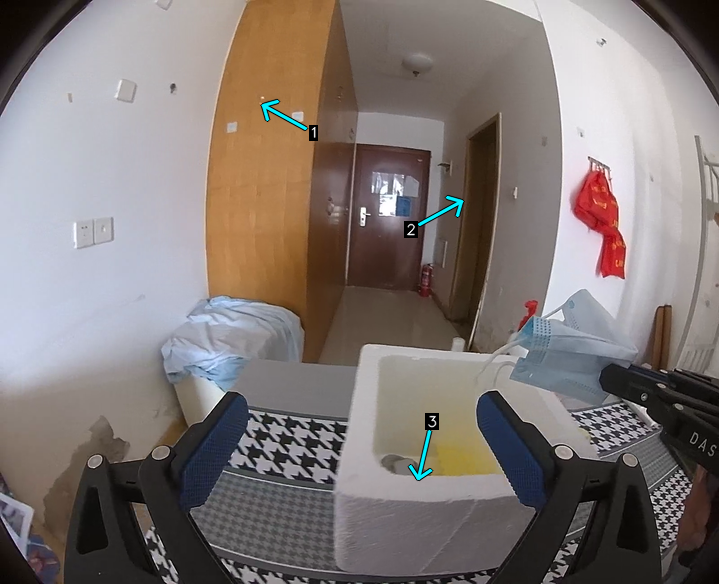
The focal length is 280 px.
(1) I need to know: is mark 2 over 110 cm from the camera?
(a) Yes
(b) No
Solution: a
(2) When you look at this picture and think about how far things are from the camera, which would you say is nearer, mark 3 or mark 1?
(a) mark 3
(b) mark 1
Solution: a
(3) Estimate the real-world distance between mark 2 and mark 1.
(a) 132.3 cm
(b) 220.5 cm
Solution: b
